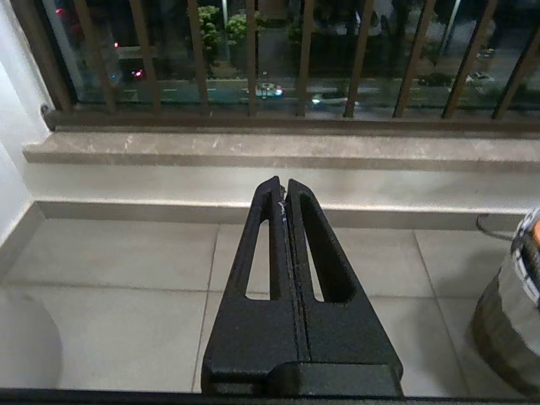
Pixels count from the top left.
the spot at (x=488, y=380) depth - 81.4 centimeters
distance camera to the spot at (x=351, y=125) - 96.8 centimeters
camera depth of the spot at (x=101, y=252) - 103.9 centimeters
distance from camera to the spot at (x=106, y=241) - 106.9 centimeters
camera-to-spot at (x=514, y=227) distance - 110.0 centimeters
